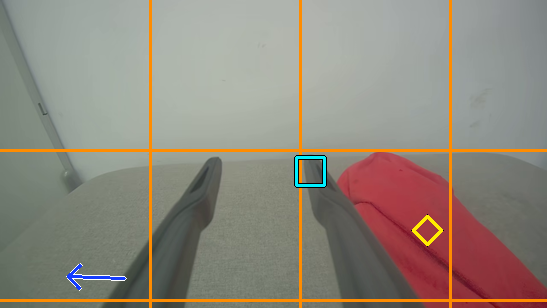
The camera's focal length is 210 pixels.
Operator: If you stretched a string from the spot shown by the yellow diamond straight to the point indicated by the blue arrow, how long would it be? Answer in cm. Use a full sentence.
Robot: The Euclidean distance from the spot shown by the yellow diamond to the point indicated by the blue arrow measures 42.4 centimeters.
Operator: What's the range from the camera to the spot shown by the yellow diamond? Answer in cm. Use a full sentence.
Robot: The distance between the camera and the spot shown by the yellow diamond comes out to 23.4 centimeters.
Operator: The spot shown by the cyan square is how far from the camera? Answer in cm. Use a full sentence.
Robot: From the lens, the spot shown by the cyan square is about 9.4 centimeters away.
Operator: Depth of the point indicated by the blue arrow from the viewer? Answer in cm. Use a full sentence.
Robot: The depth of the point indicated by the blue arrow is 23.0 centimeters.
